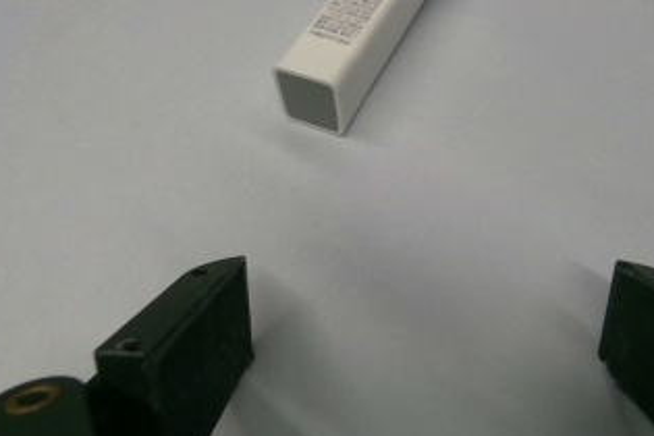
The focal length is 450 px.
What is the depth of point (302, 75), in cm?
11.5
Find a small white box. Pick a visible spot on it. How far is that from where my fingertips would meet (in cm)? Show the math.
Where the fingertips would meet: at (416, 275), depth ≈ 11.2 cm
Small white box: at (331, 65), depth ≈ 11.6 cm
Ahead = object depth - fingertip depth = 11.6 - 11.2 = 0.4 cm
Right of the fingertips ≈ -2.2 cm
Down from the fingertips ≈ -5.4 cm
Straight-line distance = √(ahead² + right² + down²) = √(0.4² + (-2.2)² + (-5.4)²) = 5.8 cm
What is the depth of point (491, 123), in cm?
13.3
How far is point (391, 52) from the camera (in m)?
0.139
